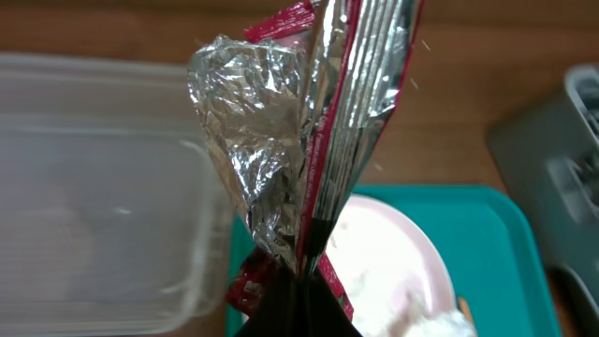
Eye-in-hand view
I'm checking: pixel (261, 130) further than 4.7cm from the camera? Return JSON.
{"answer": true}
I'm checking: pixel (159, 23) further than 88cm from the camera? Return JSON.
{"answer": false}
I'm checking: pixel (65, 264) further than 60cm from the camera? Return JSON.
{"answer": false}
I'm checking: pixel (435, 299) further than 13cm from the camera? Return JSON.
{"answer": true}
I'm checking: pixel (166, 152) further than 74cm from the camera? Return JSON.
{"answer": false}
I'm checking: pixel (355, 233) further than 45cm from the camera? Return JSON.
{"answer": false}
